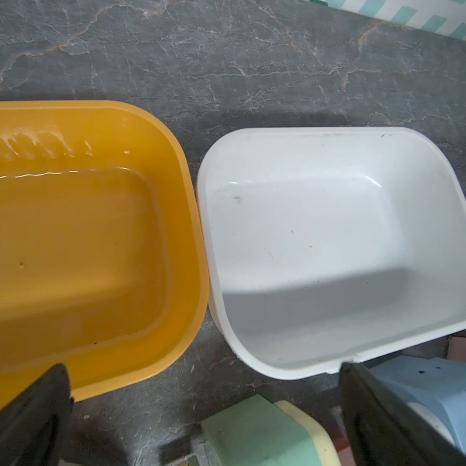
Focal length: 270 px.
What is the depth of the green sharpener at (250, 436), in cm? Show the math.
Real size ≈ 7.6 cm
Edge pixels: (204, 436), (328, 436)
Apparent size = 328 - 204 = 124 px
Depth = focal length * real size / apparent size = 270 * 7.6 / 124 = 16.5 cm
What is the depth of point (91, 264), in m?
0.21
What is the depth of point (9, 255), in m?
0.20
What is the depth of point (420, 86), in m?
0.37
